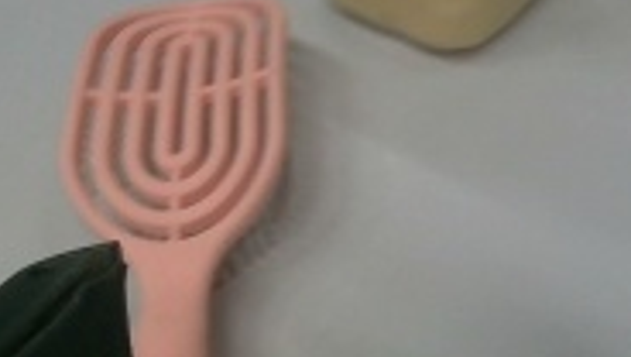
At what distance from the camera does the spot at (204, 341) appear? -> around 8.2 inches
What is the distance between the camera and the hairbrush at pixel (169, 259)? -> around 8.8 inches
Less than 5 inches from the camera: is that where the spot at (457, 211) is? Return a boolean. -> false
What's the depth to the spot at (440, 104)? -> around 10.8 inches
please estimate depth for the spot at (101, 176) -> around 9.3 inches
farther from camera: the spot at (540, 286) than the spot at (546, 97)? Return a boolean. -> false
